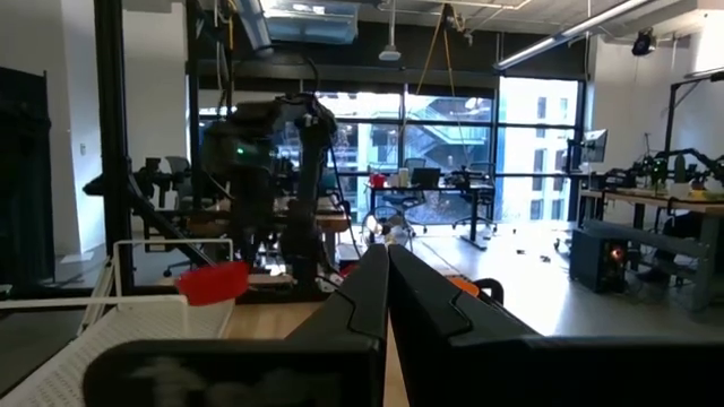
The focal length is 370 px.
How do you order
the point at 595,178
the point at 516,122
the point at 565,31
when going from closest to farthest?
the point at 595,178 → the point at 565,31 → the point at 516,122

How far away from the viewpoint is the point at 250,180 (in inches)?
22.43

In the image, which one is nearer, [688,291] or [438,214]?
[688,291]

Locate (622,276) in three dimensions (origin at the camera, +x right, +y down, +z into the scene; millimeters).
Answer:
(2380, 681, 3305)

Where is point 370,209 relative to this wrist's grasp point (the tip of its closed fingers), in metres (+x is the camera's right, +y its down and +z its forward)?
(0.127, 0.092, 4.741)

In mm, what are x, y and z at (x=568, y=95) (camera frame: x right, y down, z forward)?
(2952, -1498, 5180)

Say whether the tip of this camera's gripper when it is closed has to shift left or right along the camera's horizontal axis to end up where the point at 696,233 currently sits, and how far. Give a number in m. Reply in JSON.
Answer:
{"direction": "right", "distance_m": 2.791}

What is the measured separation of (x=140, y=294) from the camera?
76.7 centimetres

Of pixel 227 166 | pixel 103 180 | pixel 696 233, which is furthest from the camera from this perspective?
pixel 696 233

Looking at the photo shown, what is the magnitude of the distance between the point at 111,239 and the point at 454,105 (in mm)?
4932

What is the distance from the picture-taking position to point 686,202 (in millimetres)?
2814

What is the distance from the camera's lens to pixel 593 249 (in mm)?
3341

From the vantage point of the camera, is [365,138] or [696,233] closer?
[696,233]

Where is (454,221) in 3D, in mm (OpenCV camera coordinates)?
(1323, 277, 5185)

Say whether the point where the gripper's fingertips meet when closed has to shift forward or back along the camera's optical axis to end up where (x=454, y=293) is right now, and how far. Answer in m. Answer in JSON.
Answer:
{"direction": "back", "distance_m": 0.034}

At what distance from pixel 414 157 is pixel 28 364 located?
4.798 meters

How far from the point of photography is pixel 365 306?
0.069m

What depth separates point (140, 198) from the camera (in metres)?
0.714

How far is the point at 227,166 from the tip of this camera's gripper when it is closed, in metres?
0.451

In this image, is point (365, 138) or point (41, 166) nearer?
point (41, 166)

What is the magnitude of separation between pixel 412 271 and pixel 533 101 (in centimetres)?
579.1

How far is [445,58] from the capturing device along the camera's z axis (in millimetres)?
5028

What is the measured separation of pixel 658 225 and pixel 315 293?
4.095 m

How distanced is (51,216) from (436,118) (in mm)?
4439

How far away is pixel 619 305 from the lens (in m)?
2.995

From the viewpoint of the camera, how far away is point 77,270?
11.401ft

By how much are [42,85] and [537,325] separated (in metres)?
4.560
